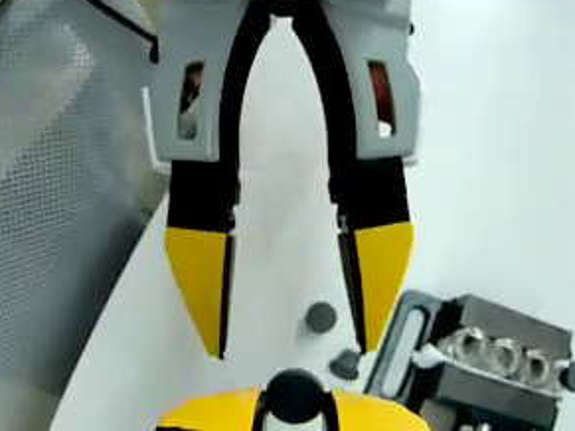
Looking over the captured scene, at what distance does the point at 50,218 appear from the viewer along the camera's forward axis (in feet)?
0.839

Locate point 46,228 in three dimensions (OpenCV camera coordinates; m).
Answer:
(-0.165, 0.011, 0.255)

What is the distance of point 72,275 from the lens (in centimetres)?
27.7

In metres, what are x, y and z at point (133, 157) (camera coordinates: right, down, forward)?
(-0.116, -0.043, 0.300)

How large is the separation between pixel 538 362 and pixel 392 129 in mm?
166

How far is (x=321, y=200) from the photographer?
29.0cm

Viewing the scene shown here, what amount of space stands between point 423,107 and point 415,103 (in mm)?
204

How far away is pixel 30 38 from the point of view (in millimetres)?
205

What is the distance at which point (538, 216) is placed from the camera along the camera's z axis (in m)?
0.286

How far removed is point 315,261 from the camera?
0.896 feet

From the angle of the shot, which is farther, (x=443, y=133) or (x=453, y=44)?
(x=453, y=44)

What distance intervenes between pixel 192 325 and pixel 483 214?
0.217 m

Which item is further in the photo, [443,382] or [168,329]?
[168,329]

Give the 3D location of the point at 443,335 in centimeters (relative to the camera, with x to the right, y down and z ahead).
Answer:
(9.1, 7.1, 22.7)

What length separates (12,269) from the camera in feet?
0.776

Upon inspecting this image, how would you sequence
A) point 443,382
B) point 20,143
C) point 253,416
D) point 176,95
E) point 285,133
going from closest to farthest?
point 253,416, point 176,95, point 443,382, point 20,143, point 285,133

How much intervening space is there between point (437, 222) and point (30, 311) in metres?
0.295

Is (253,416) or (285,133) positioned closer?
(253,416)

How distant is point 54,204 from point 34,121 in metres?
0.059

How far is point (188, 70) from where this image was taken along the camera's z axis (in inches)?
5.14

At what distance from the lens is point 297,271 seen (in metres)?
0.271

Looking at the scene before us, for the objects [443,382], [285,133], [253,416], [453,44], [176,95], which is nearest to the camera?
[253,416]

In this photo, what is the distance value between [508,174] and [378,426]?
0.275m
